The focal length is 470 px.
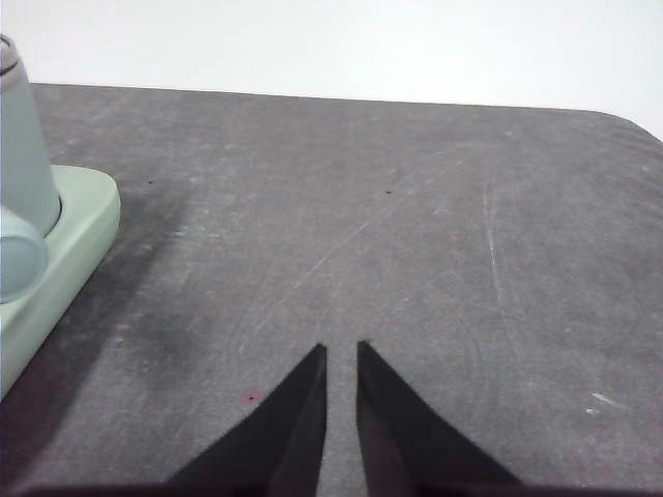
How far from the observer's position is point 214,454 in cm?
7.4

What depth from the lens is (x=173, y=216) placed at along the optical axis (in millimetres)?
388

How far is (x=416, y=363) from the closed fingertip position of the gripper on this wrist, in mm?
161

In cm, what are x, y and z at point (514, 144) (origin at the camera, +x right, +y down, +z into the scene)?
(21.3, -12.6, 57.3)

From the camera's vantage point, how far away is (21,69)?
24.0 centimetres

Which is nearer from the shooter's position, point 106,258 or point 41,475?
point 41,475

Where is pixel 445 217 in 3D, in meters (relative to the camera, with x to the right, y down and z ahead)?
(0.094, -0.026, 0.415)

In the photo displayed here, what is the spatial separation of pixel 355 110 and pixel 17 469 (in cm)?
55.3

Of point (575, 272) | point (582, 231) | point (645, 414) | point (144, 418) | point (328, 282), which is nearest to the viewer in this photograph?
point (144, 418)

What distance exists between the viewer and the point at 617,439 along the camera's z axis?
0.784ft

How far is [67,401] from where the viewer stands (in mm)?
238

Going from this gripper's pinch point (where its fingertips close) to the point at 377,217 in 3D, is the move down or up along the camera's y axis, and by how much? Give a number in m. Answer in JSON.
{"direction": "up", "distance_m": 0.055}

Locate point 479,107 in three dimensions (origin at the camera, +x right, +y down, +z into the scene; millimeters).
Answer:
(205, -207, 691)

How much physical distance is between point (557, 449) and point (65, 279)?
27.0cm

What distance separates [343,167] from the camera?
490 millimetres

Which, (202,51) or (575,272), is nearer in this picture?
(575,272)

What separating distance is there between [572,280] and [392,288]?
13.8 centimetres

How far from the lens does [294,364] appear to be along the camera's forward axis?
26.7 cm

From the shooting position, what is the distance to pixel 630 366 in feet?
0.923

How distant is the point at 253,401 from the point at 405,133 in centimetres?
42.7

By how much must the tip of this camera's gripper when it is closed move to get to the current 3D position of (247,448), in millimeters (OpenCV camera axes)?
(-16, 3, -48)

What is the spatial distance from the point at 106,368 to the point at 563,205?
404mm

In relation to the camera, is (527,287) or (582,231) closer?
(527,287)

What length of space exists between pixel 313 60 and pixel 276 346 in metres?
0.491

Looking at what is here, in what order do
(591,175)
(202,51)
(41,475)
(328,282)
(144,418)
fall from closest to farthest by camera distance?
(41,475) → (144,418) → (328,282) → (591,175) → (202,51)

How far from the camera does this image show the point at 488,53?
64.0cm

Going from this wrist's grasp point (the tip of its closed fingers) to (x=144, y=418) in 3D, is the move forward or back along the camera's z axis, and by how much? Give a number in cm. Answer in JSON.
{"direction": "forward", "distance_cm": 11.0}
